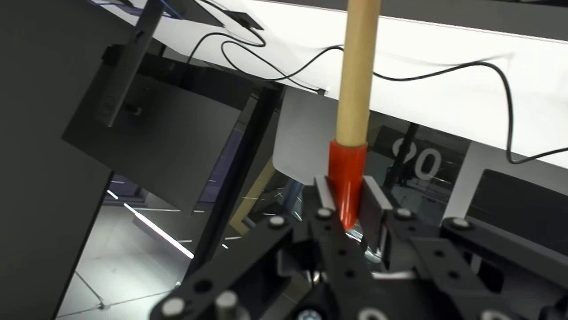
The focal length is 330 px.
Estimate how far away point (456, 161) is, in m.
4.546
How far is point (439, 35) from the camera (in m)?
0.490
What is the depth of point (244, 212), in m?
5.567
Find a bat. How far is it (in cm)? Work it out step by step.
Position in the image: (355, 89)
Opposite edges: (337, 112), (368, 115)
Size in pixels = sqrt((368 - 337)^2 + (115 - 112)^2) = 31 px
Real size: about 1.5 cm
Distance from the camera = focal length * real size / size in pixels = 330 * 1.5 / 31 = 16.0 cm
